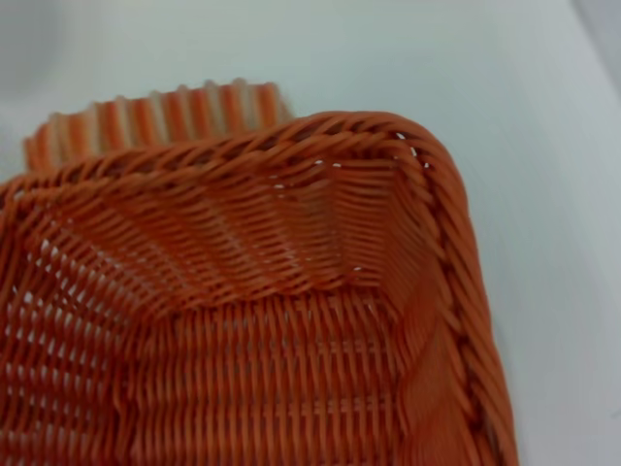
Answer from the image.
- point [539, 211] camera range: 13 inches
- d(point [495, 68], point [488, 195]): 4 inches
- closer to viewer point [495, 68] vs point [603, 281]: Point [603, 281]
